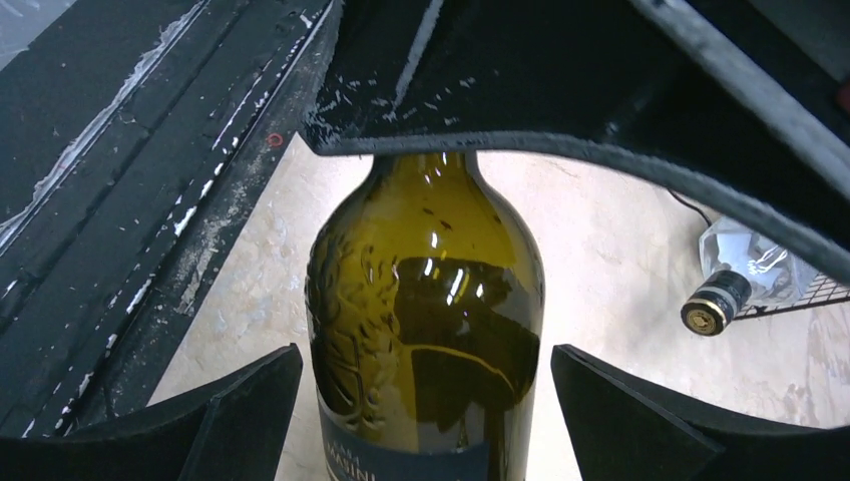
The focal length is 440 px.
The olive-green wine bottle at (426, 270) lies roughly 0.05 m from the fingertips.
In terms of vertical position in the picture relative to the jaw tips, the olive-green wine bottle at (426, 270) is further up.
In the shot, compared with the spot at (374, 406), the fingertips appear higher.
